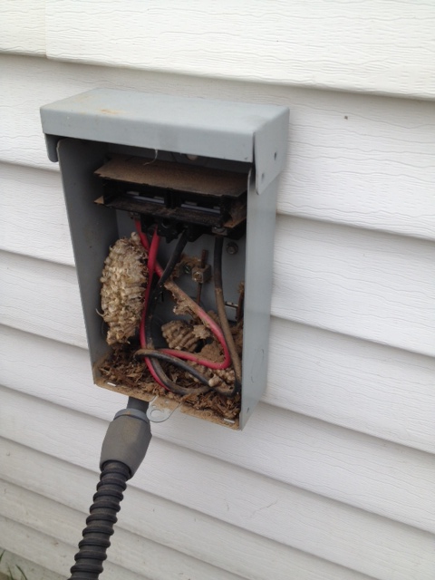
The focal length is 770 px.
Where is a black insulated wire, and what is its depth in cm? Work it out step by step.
Position in the image: (150, 320)
Endpoints: (172, 391), (183, 231)
Size in the image = √((183 - 172)² + (391 - 231)²) = 160 px
Real size ≈ 12.8 cm
Distance = focal length × real size / size in the image = 770 × 12.8 / 160 = 61.6 cm
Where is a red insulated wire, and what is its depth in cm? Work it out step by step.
Position in the image: (150, 275)
Endpoints: (140, 222), (158, 383)
Size in the image = √((158 - 140)² + (383 - 222)²) = 162 px
Real size ≈ 13.0 cm
Distance = focal length × real size / size in the image = 770 × 13.0 / 162 = 61.8 cm
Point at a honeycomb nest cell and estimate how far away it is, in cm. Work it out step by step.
Position in the image: (123, 288)
Endpoints: (118, 343), (131, 234)
Size in the image = √((131 - 118)² + (343 - 234)²) = 110 px
Real size ≈ 8.9 cm
Distance = focal length × real size / size in the image = 770 × 8.9 / 110 = 62.3 cm
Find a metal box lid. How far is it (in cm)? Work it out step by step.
Position in the image: (175, 127)
Endpoints: (41, 111), (285, 140)
Size in the image = √((285 - 41)² + (140 - 111)²) = 246 px
Real size ≈ 16.6 cm
Distance = focal length × real size / size in the image = 770 × 16.6 / 246 = 52.0 cm
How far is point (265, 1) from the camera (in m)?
0.53
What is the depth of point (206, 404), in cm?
61.7
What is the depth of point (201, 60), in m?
0.56
